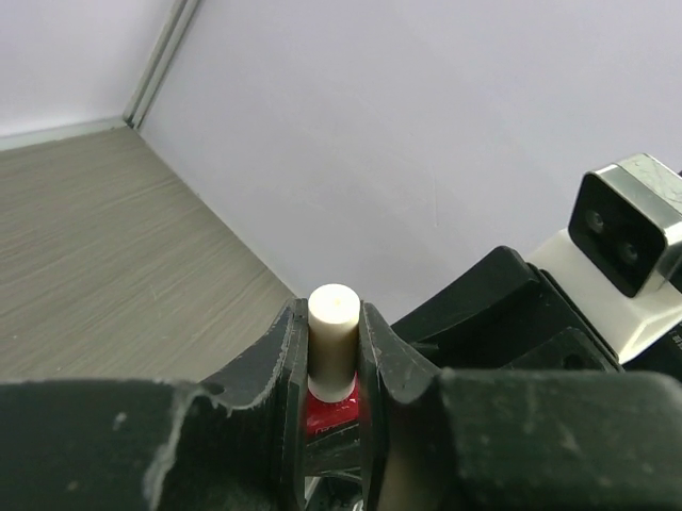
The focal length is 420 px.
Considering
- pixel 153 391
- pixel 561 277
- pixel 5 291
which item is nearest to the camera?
pixel 153 391

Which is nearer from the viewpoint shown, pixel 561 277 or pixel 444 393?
pixel 444 393

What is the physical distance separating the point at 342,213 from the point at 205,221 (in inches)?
10.83

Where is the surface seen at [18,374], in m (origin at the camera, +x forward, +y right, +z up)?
(0.489, -0.382, -0.138)

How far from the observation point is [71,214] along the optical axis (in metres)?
0.654

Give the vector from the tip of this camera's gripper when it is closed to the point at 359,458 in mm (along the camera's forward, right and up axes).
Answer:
(13, 10, -60)

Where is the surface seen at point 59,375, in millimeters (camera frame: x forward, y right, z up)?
(515, -352, -146)

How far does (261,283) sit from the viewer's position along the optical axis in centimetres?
83.2

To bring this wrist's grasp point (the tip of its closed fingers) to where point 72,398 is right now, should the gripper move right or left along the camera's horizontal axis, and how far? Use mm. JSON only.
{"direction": "left", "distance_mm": 18}

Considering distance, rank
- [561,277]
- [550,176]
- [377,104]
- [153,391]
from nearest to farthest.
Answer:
[153,391] < [561,277] < [550,176] < [377,104]

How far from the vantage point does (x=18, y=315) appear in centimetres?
52.4

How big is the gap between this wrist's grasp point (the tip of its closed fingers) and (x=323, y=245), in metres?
0.707

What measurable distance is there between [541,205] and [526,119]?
0.459 ft

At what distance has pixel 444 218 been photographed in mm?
742

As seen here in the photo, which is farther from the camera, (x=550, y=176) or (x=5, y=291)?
(x=550, y=176)

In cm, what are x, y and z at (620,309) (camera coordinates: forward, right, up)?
(16.5, 11.1, -2.1)

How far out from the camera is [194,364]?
0.641 m

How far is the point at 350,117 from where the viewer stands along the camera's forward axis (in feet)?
2.396

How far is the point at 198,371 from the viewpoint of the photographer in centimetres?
63.7

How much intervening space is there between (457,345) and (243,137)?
731 millimetres

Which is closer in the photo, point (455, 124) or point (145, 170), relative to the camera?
point (455, 124)

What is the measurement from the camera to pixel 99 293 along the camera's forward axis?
1.997 feet

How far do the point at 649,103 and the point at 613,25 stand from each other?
11.8 cm

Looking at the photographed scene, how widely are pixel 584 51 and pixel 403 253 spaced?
42.0 centimetres

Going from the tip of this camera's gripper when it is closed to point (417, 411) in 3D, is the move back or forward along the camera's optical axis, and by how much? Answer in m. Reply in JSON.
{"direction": "back", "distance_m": 0.106}

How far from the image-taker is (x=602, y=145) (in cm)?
61.1

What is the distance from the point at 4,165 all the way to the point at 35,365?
0.331 metres
